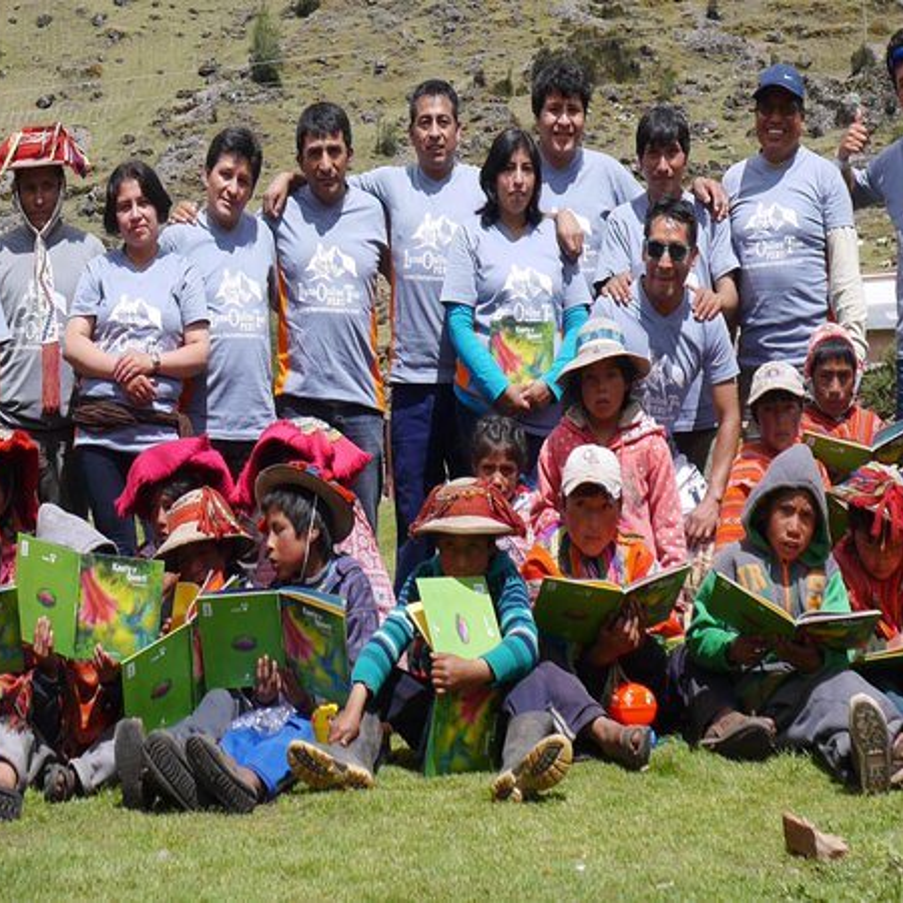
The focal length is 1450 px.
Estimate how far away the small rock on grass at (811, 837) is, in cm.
406.2
